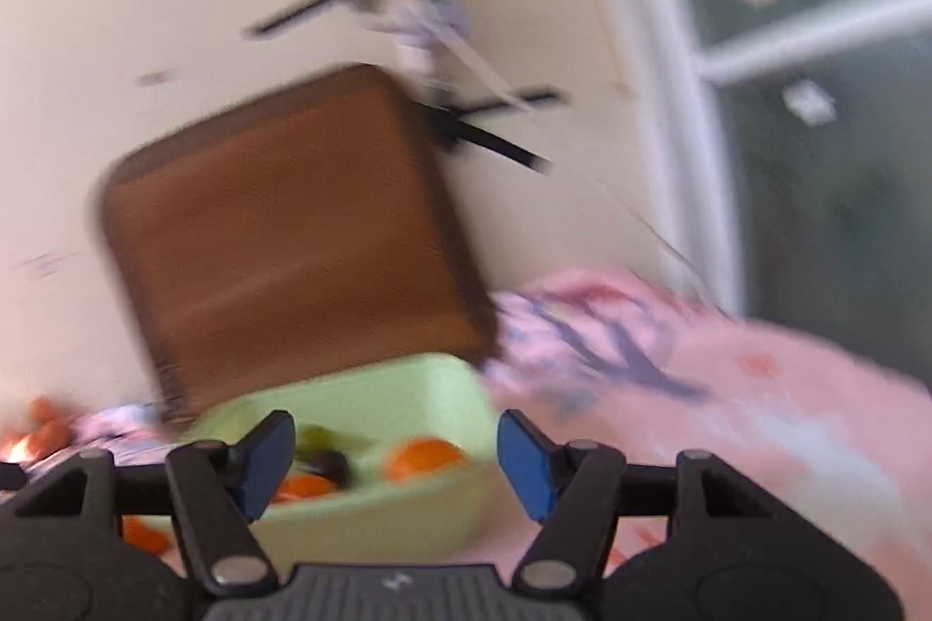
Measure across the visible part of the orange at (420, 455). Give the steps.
Actual size: about 3.7 cm
Opposite edges: (384, 466), (457, 446)
Apparent size = sqrt((457 - 384)^2 + (466 - 446)^2) = 76 px
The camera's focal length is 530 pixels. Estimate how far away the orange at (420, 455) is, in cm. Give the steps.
Distance from the camera = focal length * actual size / apparent size = 530 * 3.7 / 76 = 25.8 cm
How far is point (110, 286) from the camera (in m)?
0.527
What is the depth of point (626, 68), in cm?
54.7
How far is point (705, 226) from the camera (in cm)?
51.1
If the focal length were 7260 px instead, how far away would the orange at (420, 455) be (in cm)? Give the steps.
Distance from the camera = focal length * actual size / apparent size = 7260 * 3.7 / 76 = 353.4 cm
